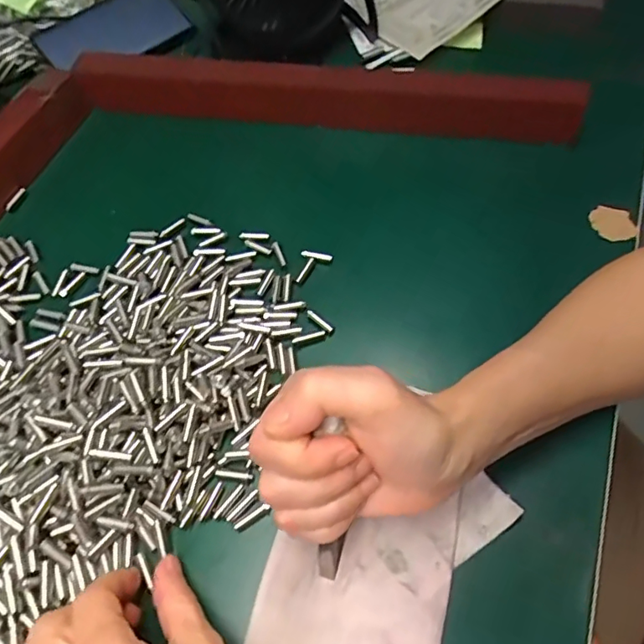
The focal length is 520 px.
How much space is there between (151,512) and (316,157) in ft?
1.019

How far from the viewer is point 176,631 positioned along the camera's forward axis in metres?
0.228

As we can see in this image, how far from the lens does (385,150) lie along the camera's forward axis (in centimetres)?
42.7

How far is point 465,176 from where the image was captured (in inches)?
17.03

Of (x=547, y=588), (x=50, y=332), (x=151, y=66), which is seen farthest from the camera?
(x=151, y=66)

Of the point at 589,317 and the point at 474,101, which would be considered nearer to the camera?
the point at 589,317

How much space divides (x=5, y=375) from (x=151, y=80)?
26.0 cm

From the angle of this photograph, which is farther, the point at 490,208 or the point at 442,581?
the point at 490,208

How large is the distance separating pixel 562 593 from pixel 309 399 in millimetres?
165

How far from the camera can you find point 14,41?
46.3 cm

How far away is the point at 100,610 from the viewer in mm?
214

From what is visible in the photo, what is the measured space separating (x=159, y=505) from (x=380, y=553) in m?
0.118

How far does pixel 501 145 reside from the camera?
1.318 feet

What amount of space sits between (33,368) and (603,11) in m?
0.516

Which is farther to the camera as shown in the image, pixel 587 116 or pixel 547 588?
pixel 587 116

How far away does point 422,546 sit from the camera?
26.3cm

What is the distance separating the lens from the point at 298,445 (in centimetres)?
20.2

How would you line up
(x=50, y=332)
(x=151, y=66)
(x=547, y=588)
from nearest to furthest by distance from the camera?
(x=547, y=588) < (x=50, y=332) < (x=151, y=66)

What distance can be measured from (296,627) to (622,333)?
211 mm

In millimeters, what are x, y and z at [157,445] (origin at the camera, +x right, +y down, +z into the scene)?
(-88, 66, 282)

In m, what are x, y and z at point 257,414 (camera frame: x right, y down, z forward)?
(-0.037, 0.053, 0.304)

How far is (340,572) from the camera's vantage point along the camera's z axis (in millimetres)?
258

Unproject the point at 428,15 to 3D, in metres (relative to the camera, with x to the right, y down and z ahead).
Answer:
(0.094, -0.272, 0.457)
